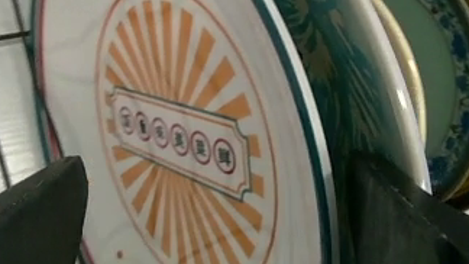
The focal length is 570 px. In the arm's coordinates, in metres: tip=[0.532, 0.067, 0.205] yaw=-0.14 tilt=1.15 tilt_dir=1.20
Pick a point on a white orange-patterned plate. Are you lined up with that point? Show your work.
White orange-patterned plate: pixel (172, 80)
Spot straight below the gripper: (114, 187)
Gap right in the image ≈ 0.003 m
Gap up in the image ≈ 0.033 m
Image right, in the arm's axes = (cos(yaw), sin(yaw)) = (cos(-0.14), sin(-0.14)) = (0.990, -0.140)
Image up, in the arm's axes = (-sin(yaw), cos(yaw)) = (0.140, 0.990)
Move = gap right × image right + gap up × image up = 0.003 × (0.990, -0.140) + 0.033 × (0.140, 0.990) = (0.008, 0.032) m
Target = tip + move = (0.532, 0.067) + (0.008, 0.032) = (0.540, 0.099) m
Length of the move = √(0.008² + 0.032²) = 0.033 m
Lined up (within 0.02 m)? 0.033 ≥ 0.02, so no
